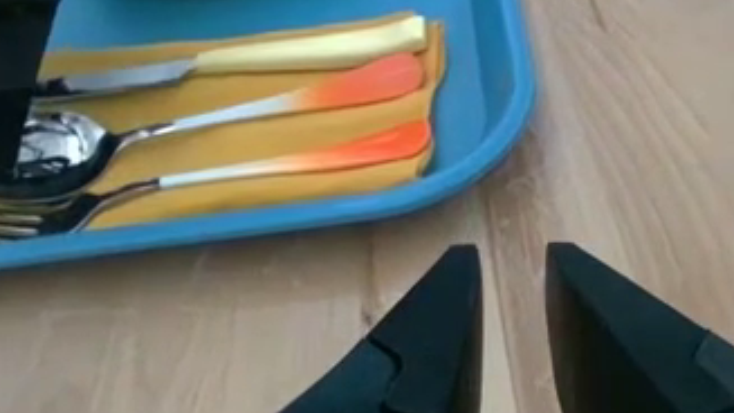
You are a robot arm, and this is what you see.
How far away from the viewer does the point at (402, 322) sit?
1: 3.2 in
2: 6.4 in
1: 3.2 in
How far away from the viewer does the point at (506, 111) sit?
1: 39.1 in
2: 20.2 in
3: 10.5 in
3: 10.5 in
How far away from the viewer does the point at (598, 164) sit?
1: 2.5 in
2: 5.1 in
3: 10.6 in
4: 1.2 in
3: 10.6 in
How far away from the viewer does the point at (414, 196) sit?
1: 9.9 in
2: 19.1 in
1: 9.9 in
